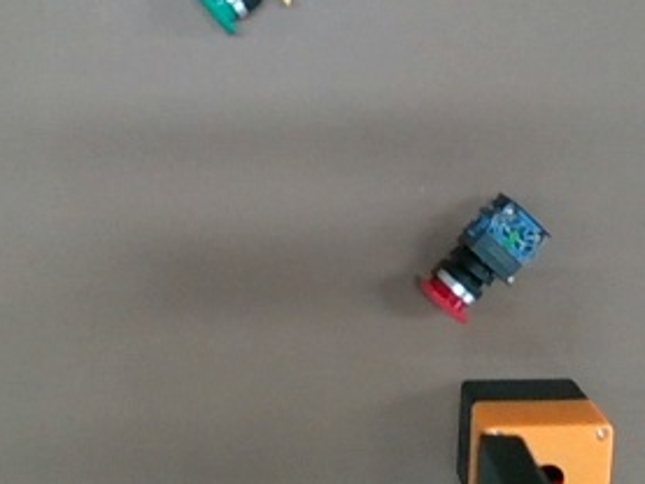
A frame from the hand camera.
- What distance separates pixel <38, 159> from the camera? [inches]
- 21.4 inches
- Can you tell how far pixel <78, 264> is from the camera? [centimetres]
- 56.6 centimetres
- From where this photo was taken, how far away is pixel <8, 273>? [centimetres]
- 56.5 centimetres
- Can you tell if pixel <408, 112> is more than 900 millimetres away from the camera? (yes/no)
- No
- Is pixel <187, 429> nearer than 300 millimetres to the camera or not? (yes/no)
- No
